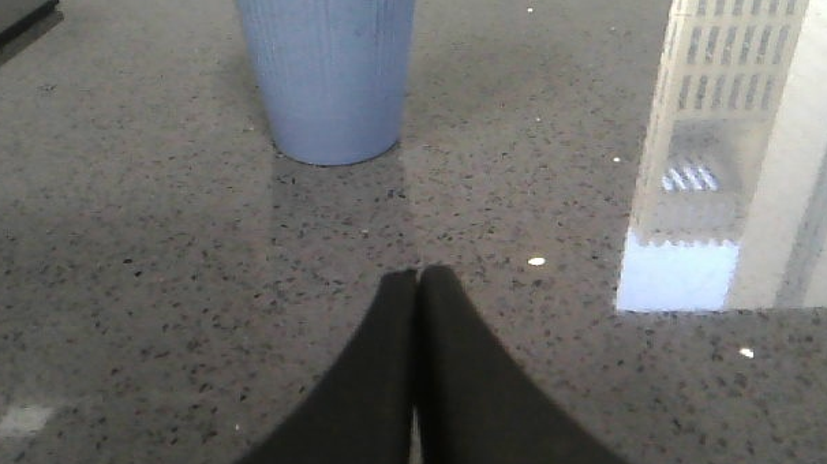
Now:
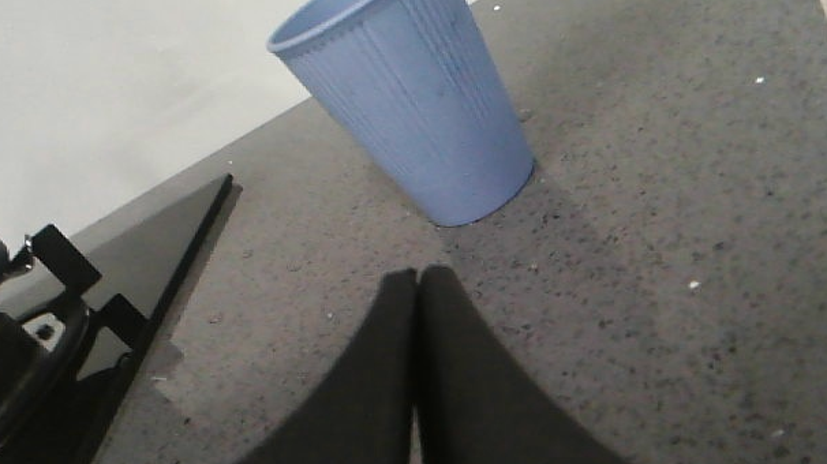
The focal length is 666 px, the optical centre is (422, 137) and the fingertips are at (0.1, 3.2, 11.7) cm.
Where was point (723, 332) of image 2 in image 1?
[517, 356]
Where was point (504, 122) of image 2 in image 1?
[395, 89]
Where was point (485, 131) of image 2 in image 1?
[376, 89]
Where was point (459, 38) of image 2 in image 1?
out of view
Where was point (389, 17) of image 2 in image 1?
out of view
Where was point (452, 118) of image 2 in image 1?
[355, 61]
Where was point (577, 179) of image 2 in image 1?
[433, 172]
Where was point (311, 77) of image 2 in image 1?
out of view
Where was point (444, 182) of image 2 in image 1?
[314, 116]
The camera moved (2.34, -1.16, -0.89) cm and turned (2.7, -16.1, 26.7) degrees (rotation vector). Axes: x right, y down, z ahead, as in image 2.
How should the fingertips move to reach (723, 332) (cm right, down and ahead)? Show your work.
Same point in image 1: (517, 356)
Lens distortion: small
Without the rotation = (517, 356) rotated by (-2.7, 16.1, -26.7) degrees = (830, 295)
Disparity in x = 830 - 723 = 107 px
Pixels from centre = 830 - 422 = 408 px
Depth = (focal length * move right - pixels from centre * move ahead) / disparity = (666 * 2.34 - 408 * (-0.89)) / 107 = (1558.44 - (-363.12)) / 107 = 1921.56 / 107 = 18.0 cm
Right of the camera = (x - centre x) * depth / focal length = (723 - 422) * 18.0 / 666 = 8.1 cm
Down from the camera = (y - centre y) * depth / focal length = (332 - 137) * 18.0 / 666 = 5.3 cm
Offset = (right, down, depth) - fingertips = (8.1, 5.3, 18.0) - (0.1, 3.2, 11.7) = (8.0, 2.1, 6.3) cm
Would closing now pinch that exact spot? no
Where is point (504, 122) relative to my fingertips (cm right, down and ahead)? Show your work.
Same point in image 1: (395, 89)
Lens distortion: small
Without the rotation = (395, 89) rotated by (-2.7, 16.1, -26.7) degrees = (566, 93)
Disparity in x = 566 - 504 = 62 px
Pixels from centre = 566 - 422 = 144 px
Depth = (focal length * move right - pixels from centre * move ahead) / disparity = (666 * 2.34 - 144 * (-0.89)) / 62 = (1558.44 - (-128.16)) / 62 = 1686.6 / 62 = 27.2 cm
Right of the camera = (x - centre x) * depth / focal length = (504 - 422) * 27.2 / 666 = 3.3 cm
Down from the camera = (y - centre y) * depth / focal length = (122 - 137) * 27.2 / 666 = -0.6 cm
Offset = (right, down, depth) - fingertips = (3.3, -0.6, 27.2) - (0.1, 3.2, 11.7) = (3.2, -3.8, 15.5) cm
Would closing now pinch that exact spot? no
